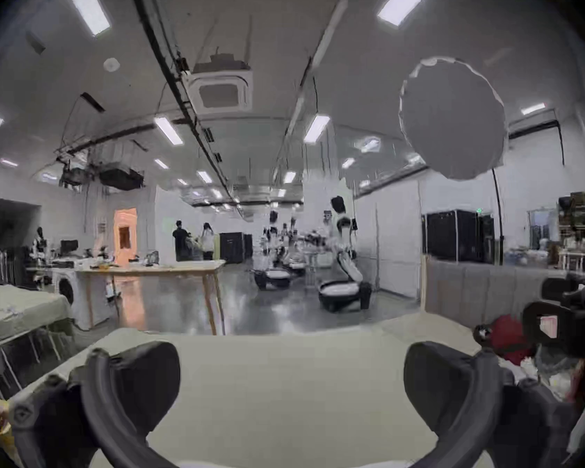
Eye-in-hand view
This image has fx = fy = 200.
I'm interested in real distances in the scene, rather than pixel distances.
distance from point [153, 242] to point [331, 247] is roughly 611.7 cm
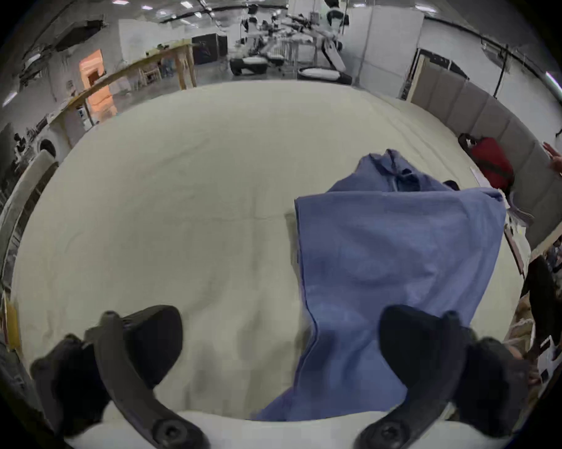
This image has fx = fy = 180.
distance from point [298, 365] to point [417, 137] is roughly 61.4 cm
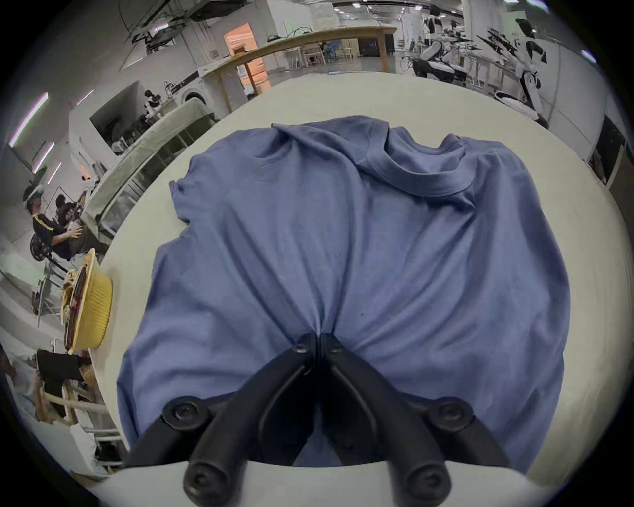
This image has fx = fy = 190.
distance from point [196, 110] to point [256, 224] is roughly 154.1 cm
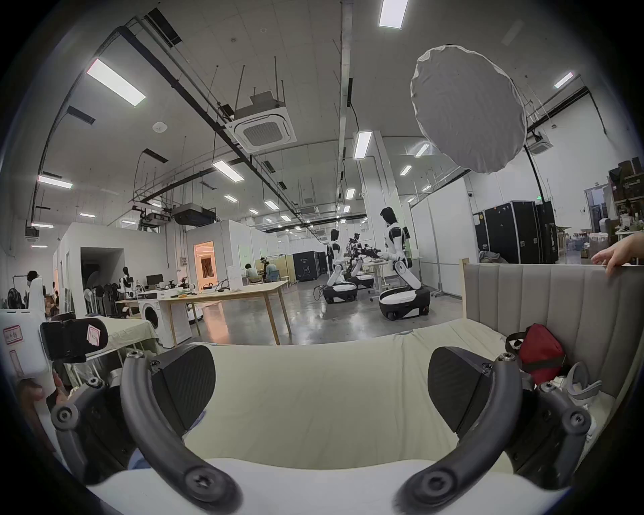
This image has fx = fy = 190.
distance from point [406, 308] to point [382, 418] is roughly 206.0 cm
